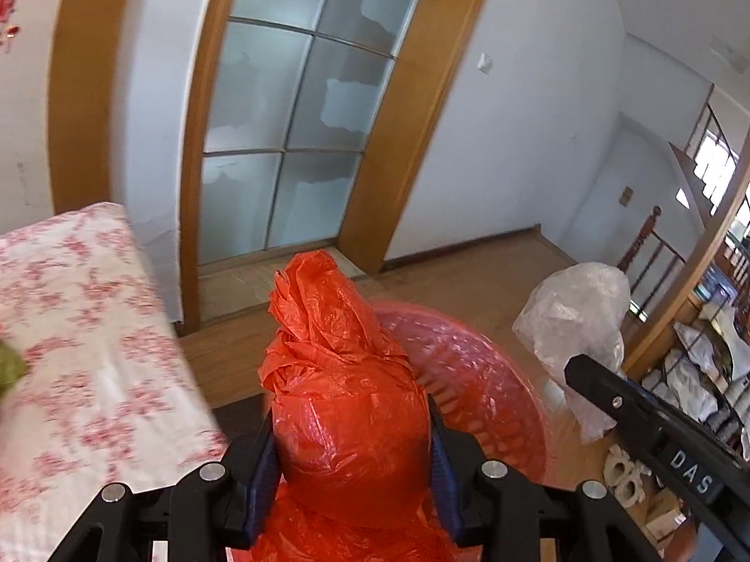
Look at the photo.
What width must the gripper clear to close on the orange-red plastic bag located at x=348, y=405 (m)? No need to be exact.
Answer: 0.05
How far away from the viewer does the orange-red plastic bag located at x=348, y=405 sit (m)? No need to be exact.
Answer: 0.09
